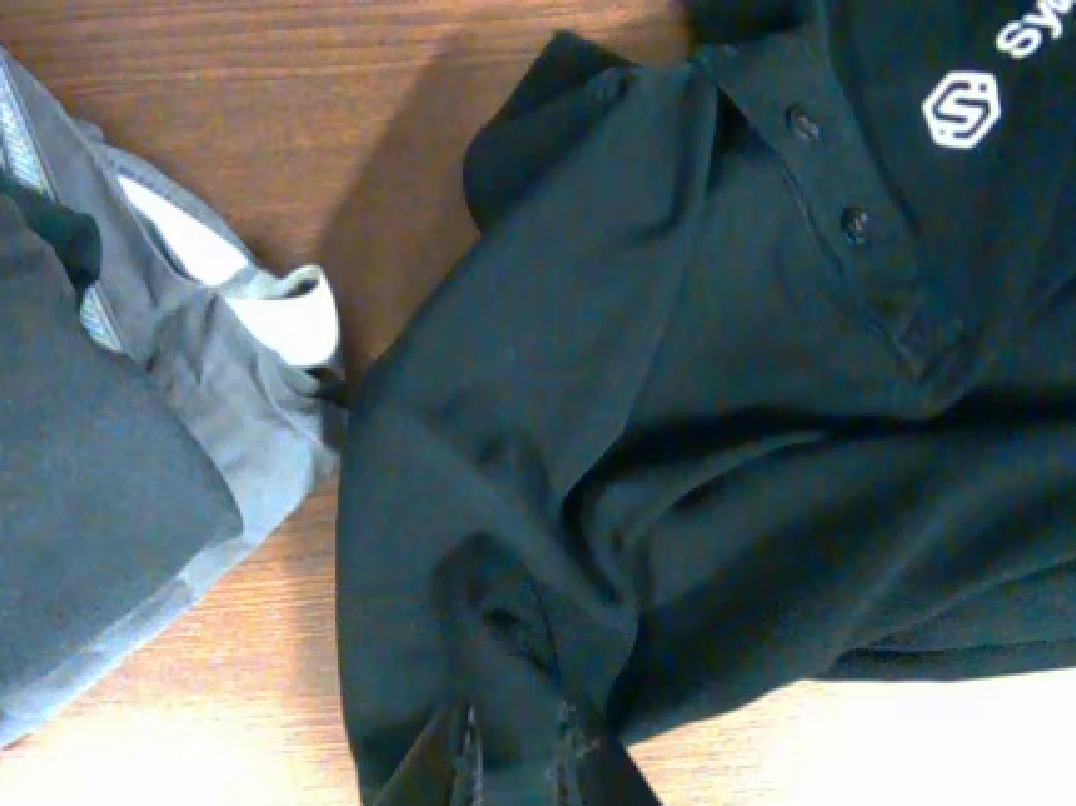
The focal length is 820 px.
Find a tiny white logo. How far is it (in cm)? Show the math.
Location: (964, 98)
Opposite edges: (962, 71), (962, 148)
Span in pixels = 148 - 71 = 77 px
Actual span ≈ 2.4 cm
Depth = focal length * actual span / span in pixels = 820 * 2.4 / 77 = 25.6 cm
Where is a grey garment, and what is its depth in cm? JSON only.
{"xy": [253, 409], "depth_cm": 25.8}
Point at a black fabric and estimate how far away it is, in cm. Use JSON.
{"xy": [842, 409], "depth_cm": 27.9}
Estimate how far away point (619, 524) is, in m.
0.276
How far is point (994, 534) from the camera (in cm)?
27.0
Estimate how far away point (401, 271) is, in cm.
28.9
